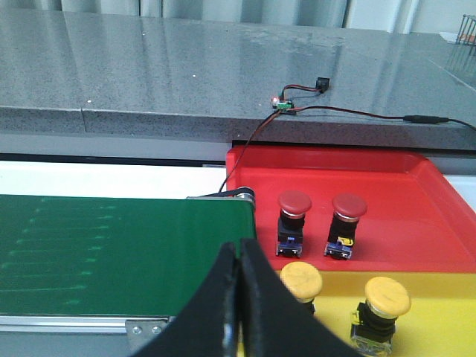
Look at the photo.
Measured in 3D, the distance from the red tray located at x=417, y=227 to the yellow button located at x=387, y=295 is 22.7 cm.
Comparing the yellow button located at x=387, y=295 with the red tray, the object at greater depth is the red tray.
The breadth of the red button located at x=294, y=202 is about 3.7 cm.
